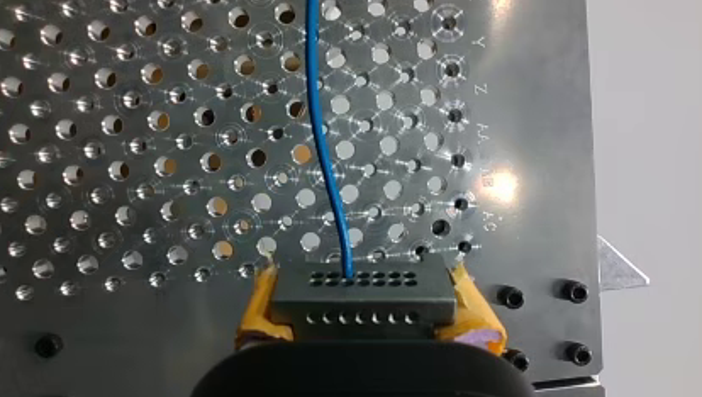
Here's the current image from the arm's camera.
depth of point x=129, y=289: 9 in
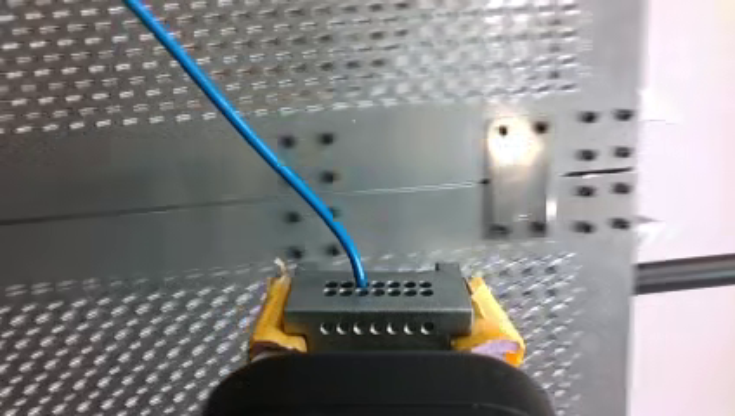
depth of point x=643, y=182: 18 in
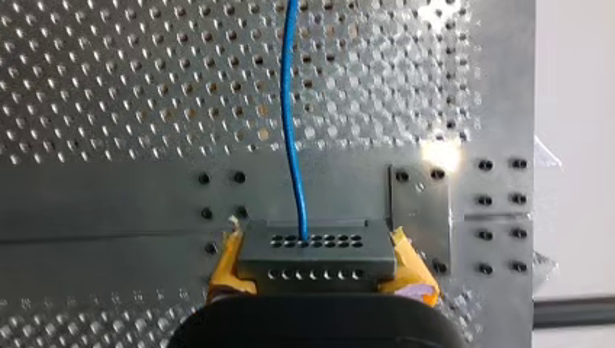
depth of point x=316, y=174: 15 in
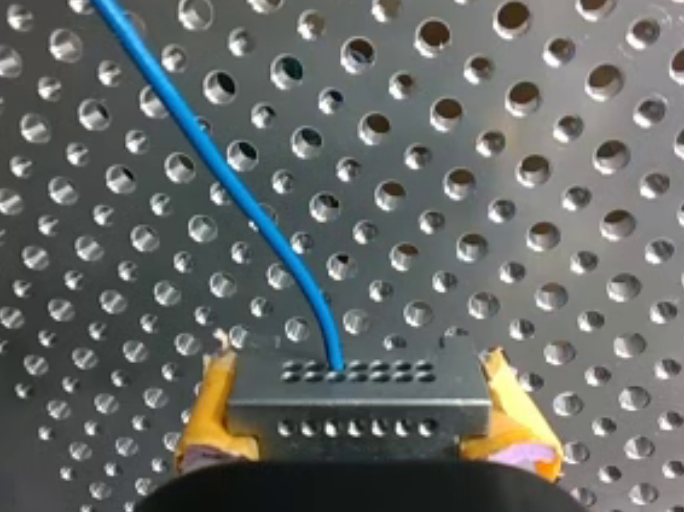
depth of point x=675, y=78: 7 in
